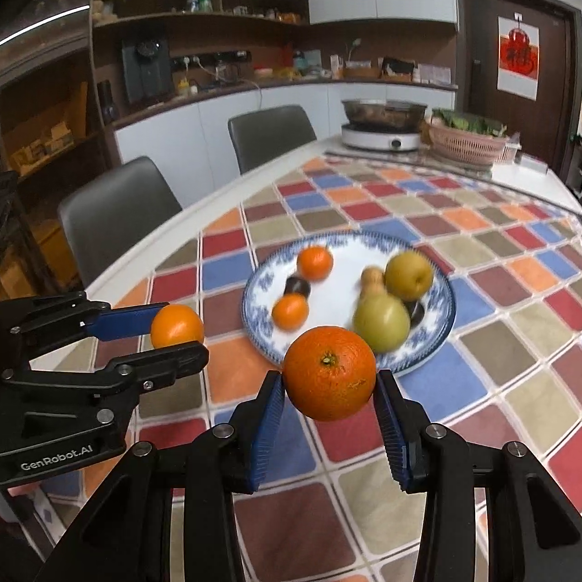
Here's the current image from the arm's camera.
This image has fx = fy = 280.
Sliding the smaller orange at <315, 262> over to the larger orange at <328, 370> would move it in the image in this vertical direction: down.
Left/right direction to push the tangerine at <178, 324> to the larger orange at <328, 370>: right.
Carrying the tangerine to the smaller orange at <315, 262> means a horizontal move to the right in the frame.
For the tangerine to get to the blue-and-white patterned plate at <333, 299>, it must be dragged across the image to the right.
